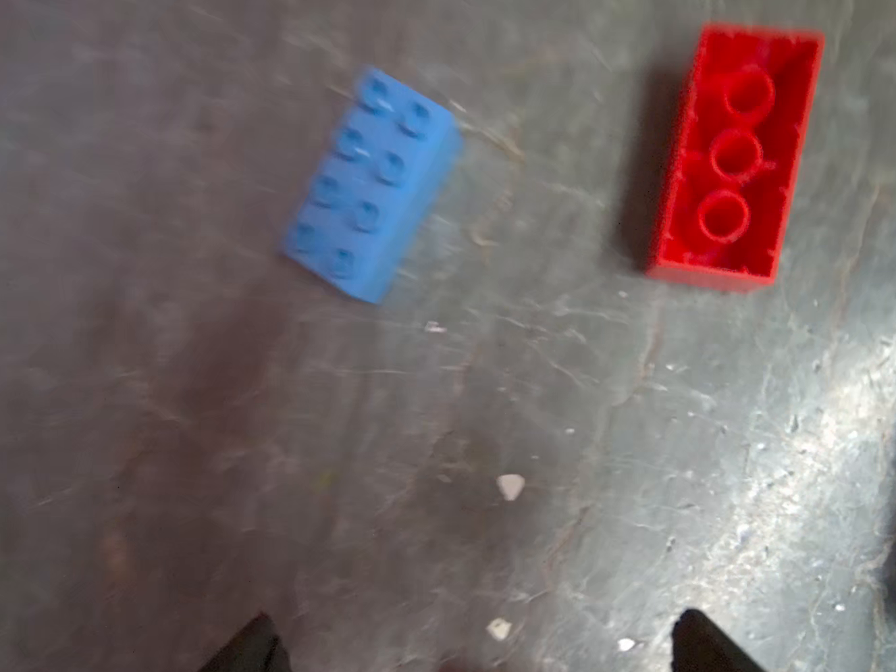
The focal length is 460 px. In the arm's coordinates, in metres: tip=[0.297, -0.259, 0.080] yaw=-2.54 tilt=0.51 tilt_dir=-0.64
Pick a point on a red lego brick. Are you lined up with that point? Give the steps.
Red lego brick: pixel (749, 90)
Where the gripper would land: (512, 532)
Error right in the picture ≈ 0.072 m
Error up in the picture ≈ 0.128 m
Picture right, in the arm's axes = (cos(yaw), sin(yaw)) = (cos(-2.54), sin(-2.54)) = (-0.824, -0.566)
Picture up, in the arm's axes = (-sin(yaw), cos(yaw)) = (0.566, -0.824)
Move = error right × picture right + error up × picture up = 0.072 × (-0.824, -0.566) + 0.128 × (0.566, -0.824) = (0.013, -0.146) m
New position = tip + move = (0.297, -0.259) + (0.013, -0.146) = (0.310, -0.405) m
Distance to move = √(0.013² + (-0.146)²) = 0.147 m
Lined up (within 0.02 m)? 0.147 ≥ 0.02, so no
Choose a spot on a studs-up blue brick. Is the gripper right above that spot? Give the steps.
Studs-up blue brick: pixel (394, 149)
Where the gripper would land: (512, 532)
Error right in the picture ≈ -0.034 m
Error up in the picture ≈ 0.120 m
Picture right, in the arm's axes = (cos(yaw), sin(yaw)) = (cos(-2.54), sin(-2.54)) = (-0.824, -0.566)
Picture up, in the arm's axes = (-sin(yaw), cos(yaw)) = (0.566, -0.824)
Move = error right × picture right + error up × picture up = -0.034 × (-0.824, -0.566) + 0.120 × (0.566, -0.824) = (0.096, -0.080) m
New position = tip + move = (0.297, -0.259) + (0.096, -0.080) = (0.393, -0.339) m
Distance to move = √(0.096² + (-0.080)²) = 0.125 m
Lined up (within 0.02 m)? 0.125 ≥ 0.02, so no
